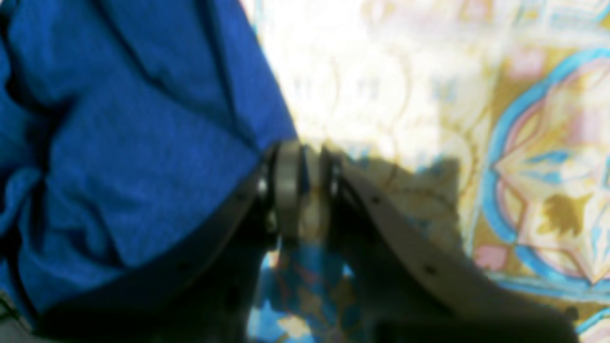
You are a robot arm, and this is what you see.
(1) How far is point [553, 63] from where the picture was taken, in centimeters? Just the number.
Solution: 8.5
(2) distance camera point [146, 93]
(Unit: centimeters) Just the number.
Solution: 12.2
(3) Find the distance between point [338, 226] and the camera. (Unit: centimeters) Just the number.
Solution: 10.0
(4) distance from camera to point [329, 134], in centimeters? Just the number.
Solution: 11.2
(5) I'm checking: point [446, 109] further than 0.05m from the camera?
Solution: yep
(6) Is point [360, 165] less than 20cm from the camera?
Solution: yep
